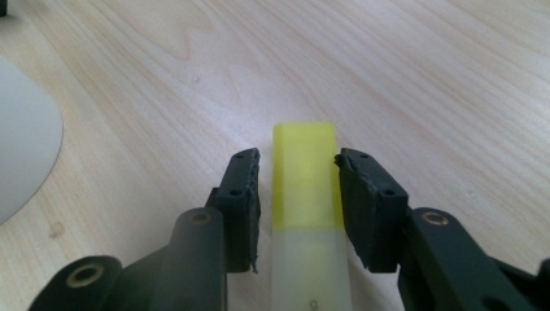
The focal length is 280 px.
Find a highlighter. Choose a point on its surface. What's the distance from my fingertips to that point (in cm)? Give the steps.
Where the fingertips would meet: pixel (296, 171), depth: about 11.2 cm
Highlighter: pixel (305, 195), depth: about 8.7 cm
Forward = object depth - fingertip depth = 8.7 - 11.2 = -2.5 cm
Right of the fingertips: about 0.1 cm
Down from the fingertips: about 0.6 cm
Distance = sqrt(forward^2 + right^2 + down^2) = sqrt((-2.5)^2 + 0.1^2 + 0.6^2) = 2.6 cm
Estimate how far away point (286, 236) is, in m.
0.08
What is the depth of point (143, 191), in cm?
11.5
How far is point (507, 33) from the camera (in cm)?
14.7
